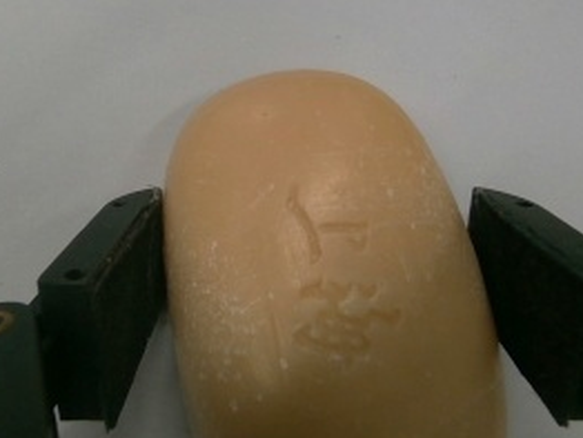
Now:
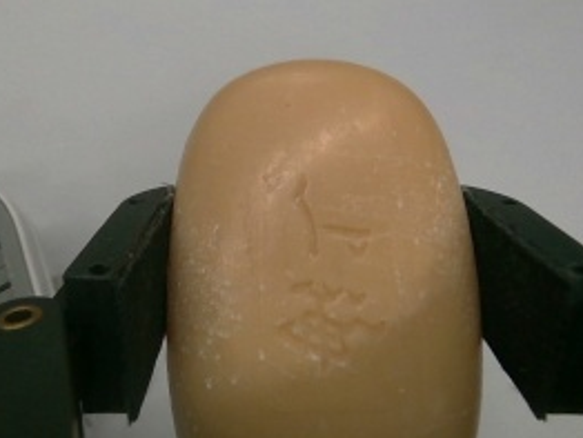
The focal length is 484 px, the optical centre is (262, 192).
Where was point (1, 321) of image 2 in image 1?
on the gripper
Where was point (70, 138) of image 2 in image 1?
out of view
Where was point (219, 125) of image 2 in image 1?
moved
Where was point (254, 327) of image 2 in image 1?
moved
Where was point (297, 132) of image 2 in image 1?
moved
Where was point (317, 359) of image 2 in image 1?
moved
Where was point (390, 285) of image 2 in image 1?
moved
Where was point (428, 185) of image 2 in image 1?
moved
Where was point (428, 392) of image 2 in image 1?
moved
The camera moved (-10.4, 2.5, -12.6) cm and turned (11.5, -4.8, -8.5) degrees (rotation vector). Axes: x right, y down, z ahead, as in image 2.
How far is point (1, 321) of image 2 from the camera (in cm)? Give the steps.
Same point in image 1: it moves with the camera, so can't triangulate
Depth ≈ 6.5 cm
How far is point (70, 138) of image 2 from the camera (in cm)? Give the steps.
Same point in image 1: out of view, so can't triangulate
Depth ≈ 24.5 cm
